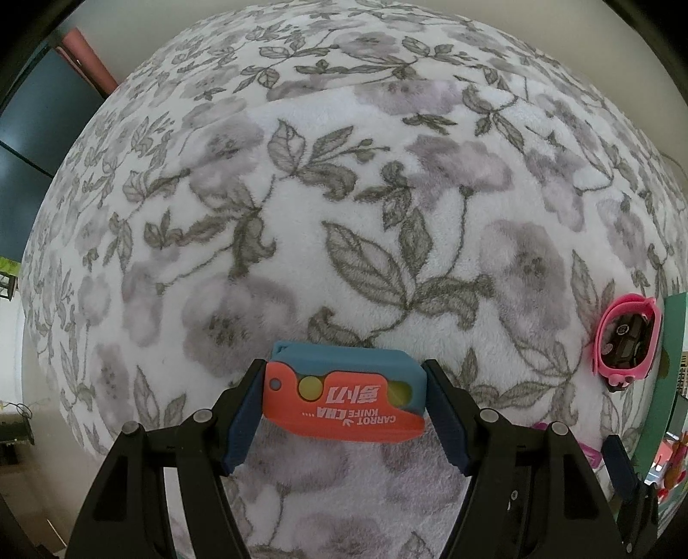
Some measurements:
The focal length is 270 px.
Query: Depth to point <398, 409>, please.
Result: Approximately 0.096 metres.
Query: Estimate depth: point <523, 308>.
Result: Approximately 0.120 metres.
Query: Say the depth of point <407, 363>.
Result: Approximately 0.100 metres.
